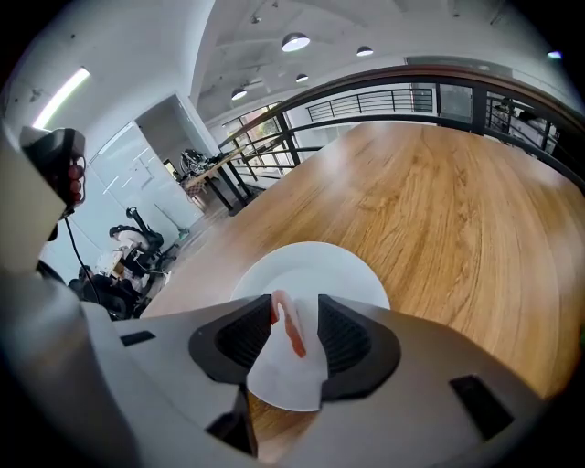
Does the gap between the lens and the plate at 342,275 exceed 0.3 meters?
no

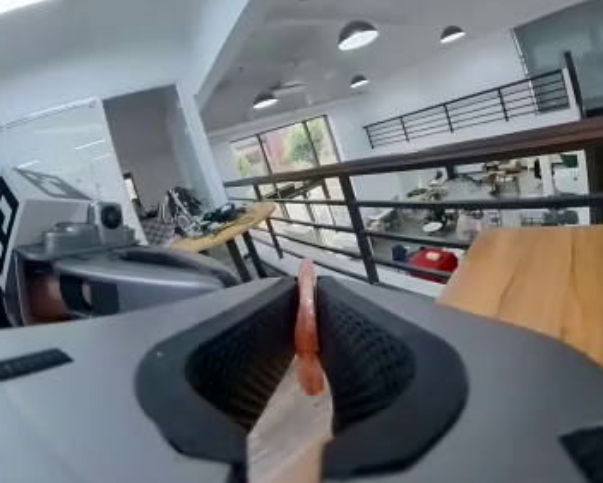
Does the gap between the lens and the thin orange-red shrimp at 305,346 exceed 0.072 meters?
yes

